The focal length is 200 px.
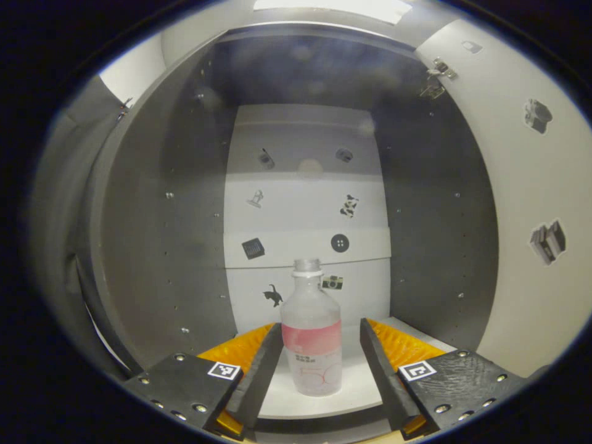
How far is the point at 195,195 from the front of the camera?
0.26 m

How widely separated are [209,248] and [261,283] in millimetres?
149

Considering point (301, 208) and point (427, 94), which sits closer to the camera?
point (427, 94)

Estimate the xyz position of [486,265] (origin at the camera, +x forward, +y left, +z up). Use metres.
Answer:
(0.152, -0.232, -0.062)

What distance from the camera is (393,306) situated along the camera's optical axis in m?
0.38

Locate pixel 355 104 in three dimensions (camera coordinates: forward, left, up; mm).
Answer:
(448, -155, 382)

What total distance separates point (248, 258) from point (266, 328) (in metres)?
0.28

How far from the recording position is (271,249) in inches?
16.17

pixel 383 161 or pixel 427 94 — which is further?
pixel 383 161

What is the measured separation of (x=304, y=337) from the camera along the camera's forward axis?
0.15 metres

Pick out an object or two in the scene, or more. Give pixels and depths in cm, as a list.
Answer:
- bottle (313, 333): 15.3 cm

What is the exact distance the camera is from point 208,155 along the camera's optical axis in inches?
11.60

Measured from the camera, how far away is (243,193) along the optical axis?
42.4 cm

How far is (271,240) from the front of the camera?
1.357 feet

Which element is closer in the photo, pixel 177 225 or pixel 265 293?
pixel 177 225

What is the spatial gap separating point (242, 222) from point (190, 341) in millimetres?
293

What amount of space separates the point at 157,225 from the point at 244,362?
15.4cm

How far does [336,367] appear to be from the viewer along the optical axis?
15.7 cm
